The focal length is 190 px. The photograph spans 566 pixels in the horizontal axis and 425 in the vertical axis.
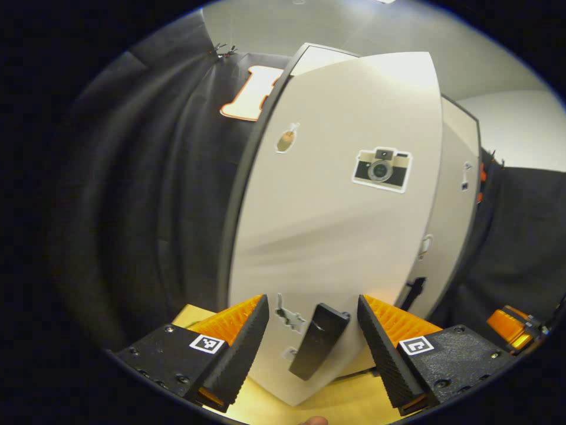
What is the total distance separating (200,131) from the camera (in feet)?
1.902

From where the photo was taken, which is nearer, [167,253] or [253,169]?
[253,169]

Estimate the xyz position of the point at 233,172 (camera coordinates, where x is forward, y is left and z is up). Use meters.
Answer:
(0.603, 0.167, 0.151)

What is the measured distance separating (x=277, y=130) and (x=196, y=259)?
0.630 m

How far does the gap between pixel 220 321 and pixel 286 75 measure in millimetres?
413

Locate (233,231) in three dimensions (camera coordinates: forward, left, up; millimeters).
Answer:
(301, 82, -34)

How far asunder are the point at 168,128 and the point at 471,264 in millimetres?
1442

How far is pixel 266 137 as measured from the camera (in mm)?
277

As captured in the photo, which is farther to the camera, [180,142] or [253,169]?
[180,142]

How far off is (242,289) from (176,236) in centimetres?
50.5

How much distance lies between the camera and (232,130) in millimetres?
577

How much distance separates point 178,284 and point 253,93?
2.973 feet

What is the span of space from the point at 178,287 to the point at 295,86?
34.65 inches

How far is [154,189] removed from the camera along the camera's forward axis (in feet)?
1.761

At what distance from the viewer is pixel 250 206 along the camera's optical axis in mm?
276

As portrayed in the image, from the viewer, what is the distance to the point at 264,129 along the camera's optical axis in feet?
0.934

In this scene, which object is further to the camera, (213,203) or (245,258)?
(213,203)

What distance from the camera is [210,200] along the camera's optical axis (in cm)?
62.4

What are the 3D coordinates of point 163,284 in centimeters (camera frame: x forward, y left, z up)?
(61.4, 51.4, -32.6)

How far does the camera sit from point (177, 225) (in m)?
0.637

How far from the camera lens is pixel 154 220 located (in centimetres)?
56.6
